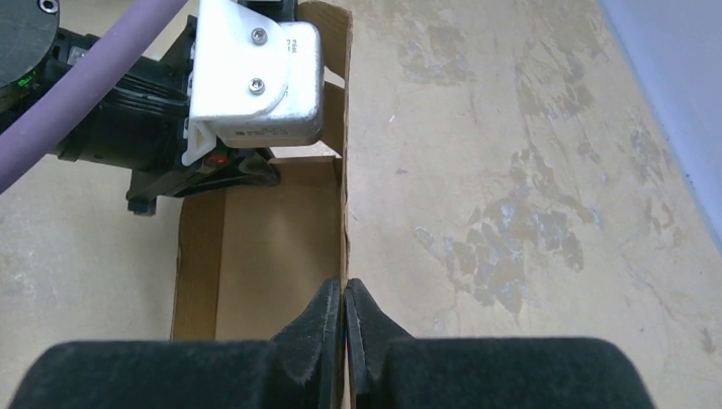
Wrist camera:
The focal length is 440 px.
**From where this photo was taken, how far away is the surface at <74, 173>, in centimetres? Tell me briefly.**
Looking through the camera, the surface at <74, 173> is about 31.7 cm away.

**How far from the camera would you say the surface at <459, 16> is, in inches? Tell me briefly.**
Relative to the camera, the surface at <459, 16> sits at a depth of 18.7 in.

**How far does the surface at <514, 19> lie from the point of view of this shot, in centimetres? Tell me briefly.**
The surface at <514, 19> lies at roughly 49.6 cm from the camera.

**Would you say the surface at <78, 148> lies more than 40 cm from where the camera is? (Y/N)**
N

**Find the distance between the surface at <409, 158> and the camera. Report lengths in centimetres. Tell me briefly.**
Looking through the camera, the surface at <409, 158> is about 40.2 cm away.

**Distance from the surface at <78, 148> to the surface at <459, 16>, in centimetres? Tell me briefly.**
Measured in 3D, the distance from the surface at <459, 16> to the surface at <78, 148> is 40.9 cm.

